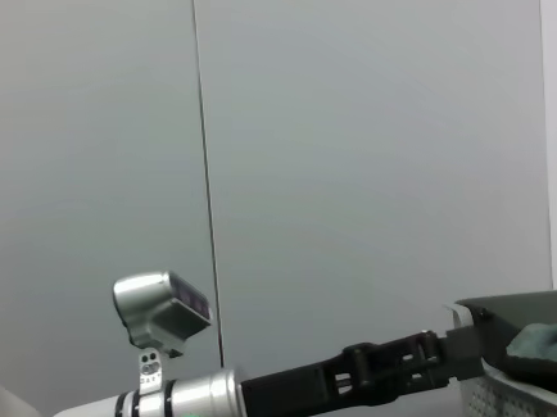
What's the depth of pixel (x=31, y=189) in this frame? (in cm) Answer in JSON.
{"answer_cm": 80.7}
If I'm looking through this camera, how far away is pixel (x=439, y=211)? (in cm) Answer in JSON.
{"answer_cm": 88.2}
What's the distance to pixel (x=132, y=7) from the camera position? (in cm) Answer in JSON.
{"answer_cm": 83.5}
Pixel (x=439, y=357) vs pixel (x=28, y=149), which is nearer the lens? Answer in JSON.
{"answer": "pixel (x=439, y=357)"}
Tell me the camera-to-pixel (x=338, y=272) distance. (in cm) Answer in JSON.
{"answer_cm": 85.8}
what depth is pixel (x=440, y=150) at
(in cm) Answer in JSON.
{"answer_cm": 88.5}
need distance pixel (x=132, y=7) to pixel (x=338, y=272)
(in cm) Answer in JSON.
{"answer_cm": 36.1}
